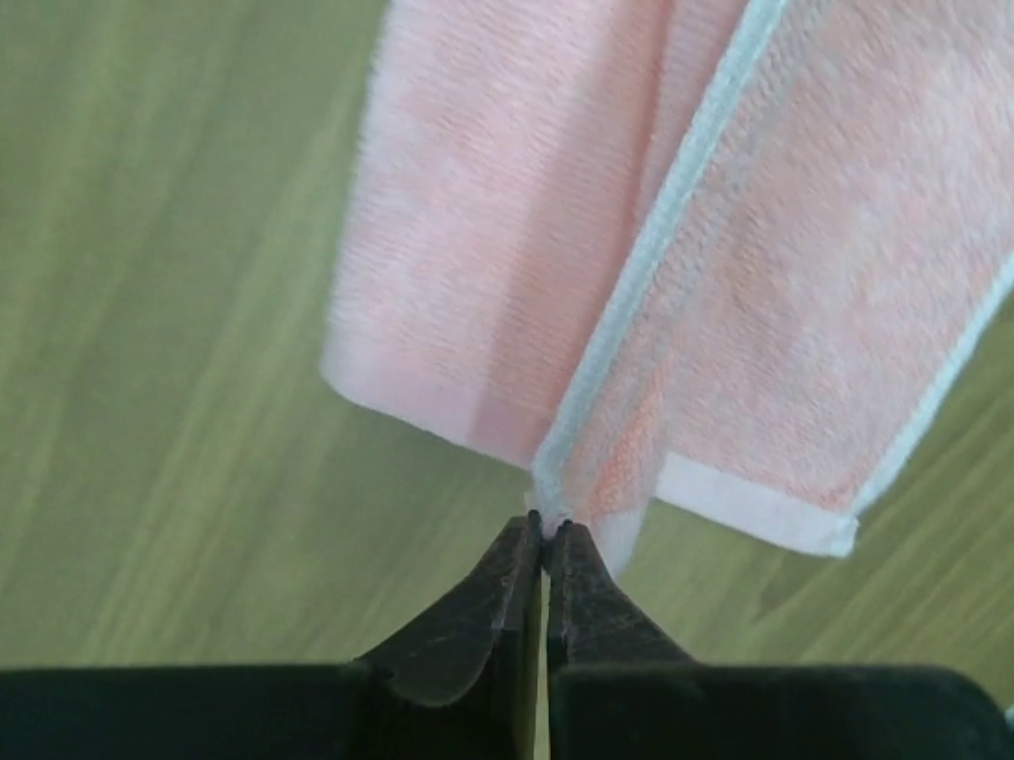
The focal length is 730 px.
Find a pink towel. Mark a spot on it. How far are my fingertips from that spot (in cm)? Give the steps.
Where the fingertips would meet: at (549, 534), depth ≈ 14.9 cm
Pink towel: at (681, 251), depth ≈ 20.1 cm
Forward = object depth - fingertip depth = 20.1 - 14.9 = 5.2 cm
Right of the fingertips ≈ 3.4 cm
Down from the fingertips ≈ -7.3 cm
Total distance = √(forward² + right² + down²) = √(5.2² + 3.4² + (-7.3)²) = 9.6 cm
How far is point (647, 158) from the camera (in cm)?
19.1
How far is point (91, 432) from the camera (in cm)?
22.4
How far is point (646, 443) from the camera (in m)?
0.220
